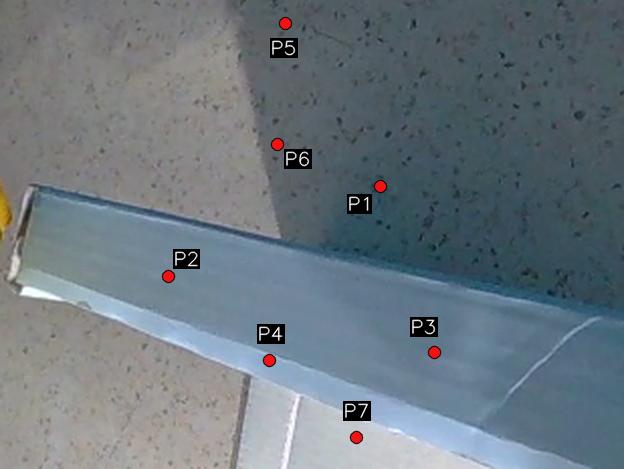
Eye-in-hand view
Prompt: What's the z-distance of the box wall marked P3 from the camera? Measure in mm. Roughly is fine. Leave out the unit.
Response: 132

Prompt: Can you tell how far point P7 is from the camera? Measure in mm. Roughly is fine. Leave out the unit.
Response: 305

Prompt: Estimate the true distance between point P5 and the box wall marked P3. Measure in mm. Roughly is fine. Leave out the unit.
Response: 246

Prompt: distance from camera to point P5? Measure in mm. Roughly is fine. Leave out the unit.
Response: 350

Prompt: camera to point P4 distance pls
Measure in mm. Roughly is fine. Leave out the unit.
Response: 157

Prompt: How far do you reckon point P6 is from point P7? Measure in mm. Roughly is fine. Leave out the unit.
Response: 130

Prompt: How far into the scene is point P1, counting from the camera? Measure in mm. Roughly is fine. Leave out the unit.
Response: 309

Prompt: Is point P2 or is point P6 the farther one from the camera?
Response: point P6

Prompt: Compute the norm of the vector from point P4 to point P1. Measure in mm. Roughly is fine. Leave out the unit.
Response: 161

